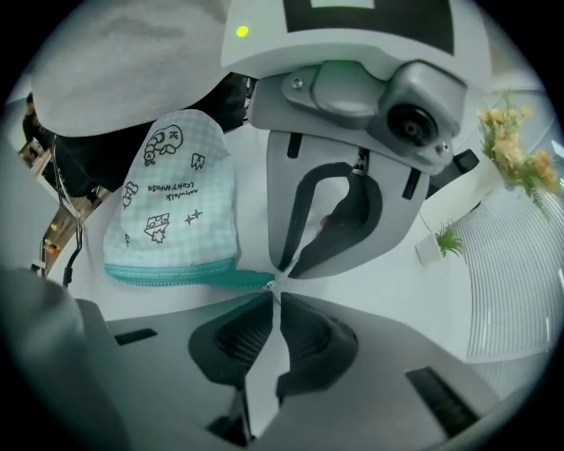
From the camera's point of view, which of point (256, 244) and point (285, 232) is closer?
point (285, 232)

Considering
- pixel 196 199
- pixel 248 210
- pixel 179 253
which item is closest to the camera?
pixel 179 253

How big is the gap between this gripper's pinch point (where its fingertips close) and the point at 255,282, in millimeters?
15

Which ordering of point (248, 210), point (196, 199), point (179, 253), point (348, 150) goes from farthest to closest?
point (248, 210), point (196, 199), point (179, 253), point (348, 150)

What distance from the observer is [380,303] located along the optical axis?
128 mm

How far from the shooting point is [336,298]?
12.3 cm

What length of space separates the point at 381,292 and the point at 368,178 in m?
0.152

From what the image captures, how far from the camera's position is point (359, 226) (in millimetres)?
89

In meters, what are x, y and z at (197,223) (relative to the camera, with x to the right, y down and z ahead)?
(-0.066, -0.003, 0.097)

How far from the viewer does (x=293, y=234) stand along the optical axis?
0.104m

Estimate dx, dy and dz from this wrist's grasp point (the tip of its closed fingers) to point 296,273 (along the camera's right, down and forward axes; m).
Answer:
(0.022, -0.012, 0.006)

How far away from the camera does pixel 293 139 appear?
77 mm

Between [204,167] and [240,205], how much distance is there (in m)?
0.057

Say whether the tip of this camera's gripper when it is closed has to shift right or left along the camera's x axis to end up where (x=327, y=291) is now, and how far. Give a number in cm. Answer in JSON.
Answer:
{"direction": "right", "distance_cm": 5.6}

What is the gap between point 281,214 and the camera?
3.92 inches

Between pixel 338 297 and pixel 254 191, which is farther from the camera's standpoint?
pixel 254 191

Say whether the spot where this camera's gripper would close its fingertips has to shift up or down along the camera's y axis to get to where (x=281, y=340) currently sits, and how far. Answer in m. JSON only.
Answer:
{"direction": "down", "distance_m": 0.046}

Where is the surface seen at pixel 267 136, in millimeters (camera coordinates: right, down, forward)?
(-25, -184, 242)

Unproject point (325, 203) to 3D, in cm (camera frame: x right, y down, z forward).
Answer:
(6.5, -3.2, 18.0)

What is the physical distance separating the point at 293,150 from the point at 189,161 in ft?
0.325

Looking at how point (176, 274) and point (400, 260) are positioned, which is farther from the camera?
point (400, 260)

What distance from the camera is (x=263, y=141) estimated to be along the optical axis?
231 mm

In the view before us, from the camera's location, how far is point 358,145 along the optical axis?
62mm

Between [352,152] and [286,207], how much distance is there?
0.056 m

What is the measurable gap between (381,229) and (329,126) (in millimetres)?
73

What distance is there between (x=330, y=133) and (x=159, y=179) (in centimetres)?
13.7

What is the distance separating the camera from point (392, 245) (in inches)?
3.11
